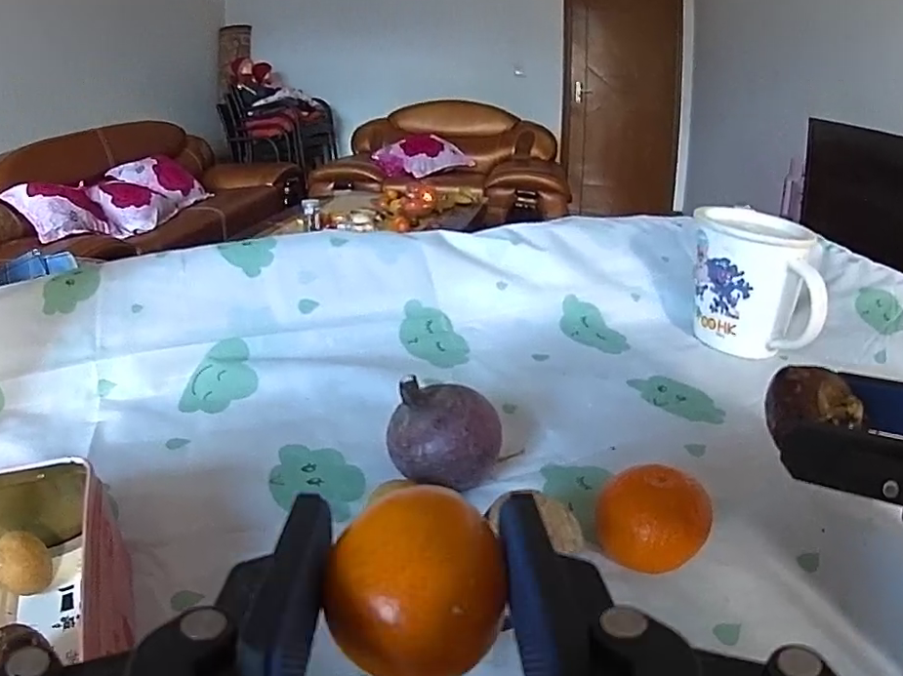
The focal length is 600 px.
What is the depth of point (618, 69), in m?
3.802
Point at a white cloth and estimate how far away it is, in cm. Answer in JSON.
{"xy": [226, 377], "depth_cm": 35.9}
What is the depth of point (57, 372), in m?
0.340
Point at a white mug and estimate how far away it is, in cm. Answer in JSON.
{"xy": [753, 258], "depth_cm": 36.2}
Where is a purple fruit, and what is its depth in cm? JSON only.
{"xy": [443, 430], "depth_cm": 25.1}
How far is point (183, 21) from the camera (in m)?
3.551
